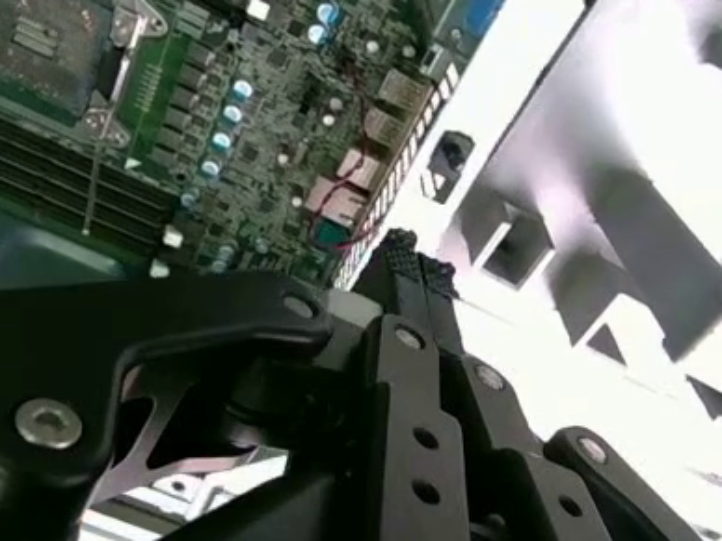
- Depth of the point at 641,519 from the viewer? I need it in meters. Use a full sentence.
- Along the camera's viewing axis, the point at 641,519 is 0.104 meters out.
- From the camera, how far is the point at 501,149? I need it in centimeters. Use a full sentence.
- The range from the camera to the point at 501,149 is 36.7 centimeters.
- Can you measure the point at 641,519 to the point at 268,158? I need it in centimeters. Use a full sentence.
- Taking depth into account, the point at 641,519 and the point at 268,158 are 27.9 centimeters apart.
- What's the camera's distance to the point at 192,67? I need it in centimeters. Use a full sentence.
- Along the camera's viewing axis, the point at 192,67 is 33.1 centimeters out.
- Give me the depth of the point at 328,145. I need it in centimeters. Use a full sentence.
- Seen from the camera, the point at 328,145 lies at a depth of 35.1 centimeters.
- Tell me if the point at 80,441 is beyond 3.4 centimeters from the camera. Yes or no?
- yes
